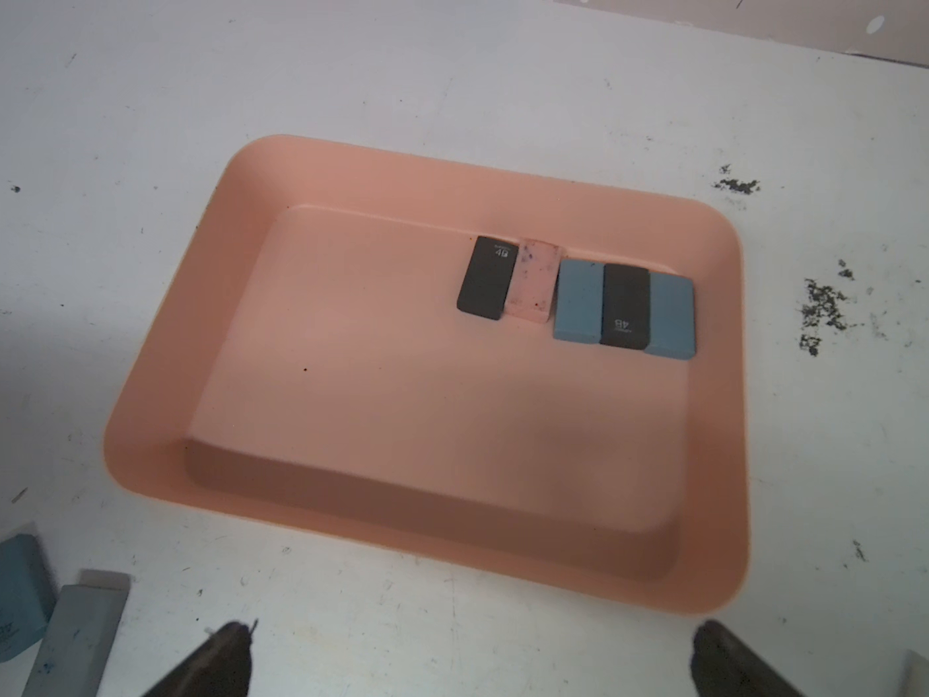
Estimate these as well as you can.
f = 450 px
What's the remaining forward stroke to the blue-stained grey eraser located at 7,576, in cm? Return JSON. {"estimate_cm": 7.9}
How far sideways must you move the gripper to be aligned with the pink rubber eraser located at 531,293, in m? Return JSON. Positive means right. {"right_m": 0.031}
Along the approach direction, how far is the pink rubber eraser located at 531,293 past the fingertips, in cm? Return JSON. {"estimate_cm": 18.0}
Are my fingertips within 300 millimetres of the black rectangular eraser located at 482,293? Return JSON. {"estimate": true}
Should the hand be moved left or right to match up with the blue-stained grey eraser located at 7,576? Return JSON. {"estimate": "left"}
